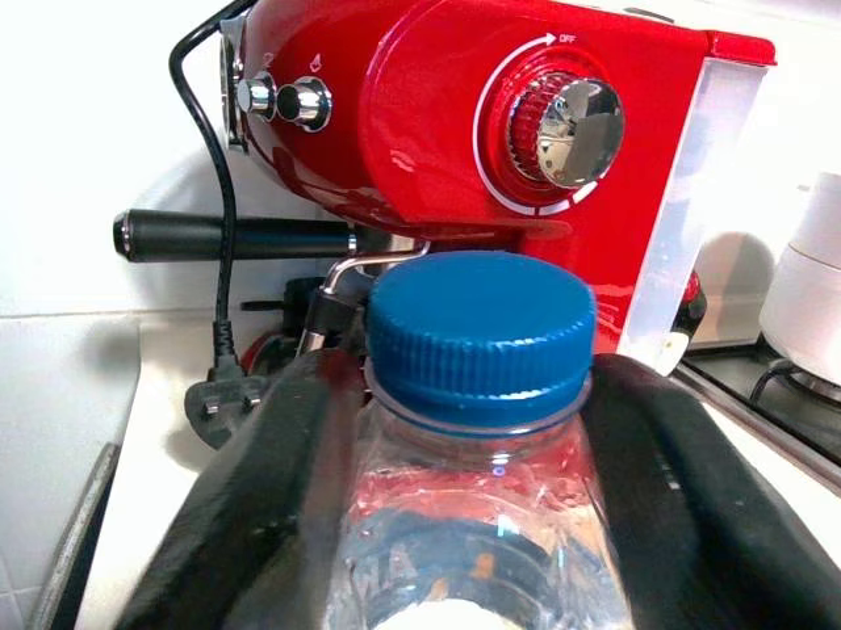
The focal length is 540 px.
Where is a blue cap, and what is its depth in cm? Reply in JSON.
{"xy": [480, 335], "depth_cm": 6.5}
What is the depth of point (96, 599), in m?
0.248
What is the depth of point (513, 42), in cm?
19.3
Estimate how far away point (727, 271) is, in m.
0.589
